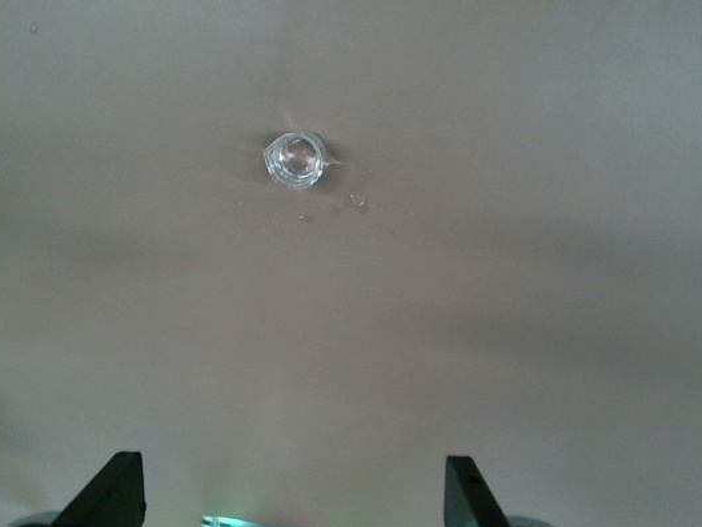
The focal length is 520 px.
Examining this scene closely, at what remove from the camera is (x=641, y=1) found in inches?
17.58

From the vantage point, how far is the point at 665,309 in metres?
0.54

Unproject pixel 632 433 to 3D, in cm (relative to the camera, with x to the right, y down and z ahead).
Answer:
(32.1, 19.5, 59.2)

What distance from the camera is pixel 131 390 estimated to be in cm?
60.3

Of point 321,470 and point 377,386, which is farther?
point 321,470

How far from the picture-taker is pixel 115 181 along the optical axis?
1.698 ft

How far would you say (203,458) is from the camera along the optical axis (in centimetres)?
63.3

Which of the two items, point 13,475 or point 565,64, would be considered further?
point 13,475

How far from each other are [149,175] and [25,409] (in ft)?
1.17

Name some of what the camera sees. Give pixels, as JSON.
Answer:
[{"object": "small glass", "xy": [296, 157]}]

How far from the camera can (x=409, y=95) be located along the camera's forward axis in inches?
18.85

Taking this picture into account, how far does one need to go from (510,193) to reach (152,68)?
0.36 m

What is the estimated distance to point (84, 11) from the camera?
0.47 metres

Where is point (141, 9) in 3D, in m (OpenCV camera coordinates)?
(-0.189, -0.230, 0.463)

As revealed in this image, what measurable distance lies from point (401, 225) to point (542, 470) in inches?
13.80

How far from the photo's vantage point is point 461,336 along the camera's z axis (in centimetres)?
55.9

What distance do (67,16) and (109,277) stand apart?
258 millimetres

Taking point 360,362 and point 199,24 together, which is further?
point 360,362
